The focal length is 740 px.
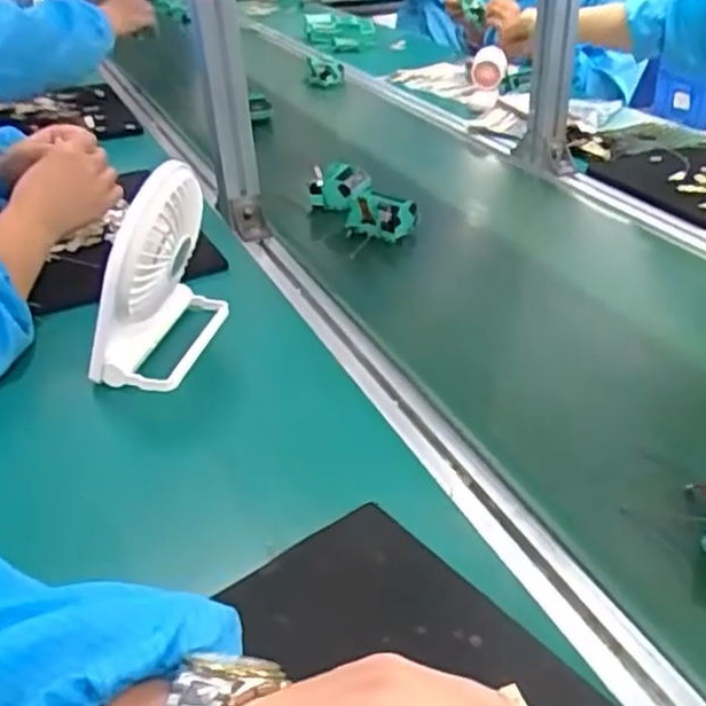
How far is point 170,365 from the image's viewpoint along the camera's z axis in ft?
2.118

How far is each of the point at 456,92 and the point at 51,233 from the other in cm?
86.9

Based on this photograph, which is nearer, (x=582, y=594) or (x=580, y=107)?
(x=582, y=594)

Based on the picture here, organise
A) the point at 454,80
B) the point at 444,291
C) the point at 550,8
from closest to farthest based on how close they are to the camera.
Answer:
the point at 444,291 → the point at 550,8 → the point at 454,80

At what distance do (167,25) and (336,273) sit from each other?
219.6 cm

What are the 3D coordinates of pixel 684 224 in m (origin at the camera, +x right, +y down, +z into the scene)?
(0.395, -0.153, 0.865)

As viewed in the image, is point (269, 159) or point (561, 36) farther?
point (269, 159)

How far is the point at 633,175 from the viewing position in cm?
100.6

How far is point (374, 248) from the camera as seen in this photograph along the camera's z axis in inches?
33.55

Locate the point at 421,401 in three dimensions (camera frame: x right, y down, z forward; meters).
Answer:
(0.056, 0.040, 0.595)

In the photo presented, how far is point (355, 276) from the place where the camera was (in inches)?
31.46

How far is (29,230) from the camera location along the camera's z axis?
796 millimetres

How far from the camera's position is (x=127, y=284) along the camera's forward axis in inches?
22.70

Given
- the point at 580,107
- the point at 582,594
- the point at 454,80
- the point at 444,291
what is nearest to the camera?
the point at 582,594

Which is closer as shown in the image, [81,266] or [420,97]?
[81,266]

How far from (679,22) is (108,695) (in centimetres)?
127.3

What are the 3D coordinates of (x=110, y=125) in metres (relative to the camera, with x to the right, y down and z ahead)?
(-0.413, -0.387, 1.322)

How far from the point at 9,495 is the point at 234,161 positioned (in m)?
0.868

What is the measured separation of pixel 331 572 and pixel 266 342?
0.962ft

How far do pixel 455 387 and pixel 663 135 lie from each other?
2.131 feet

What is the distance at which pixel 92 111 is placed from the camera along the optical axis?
4.502 feet

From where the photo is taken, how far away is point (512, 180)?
1.083 m

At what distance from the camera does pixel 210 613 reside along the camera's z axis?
30.5cm
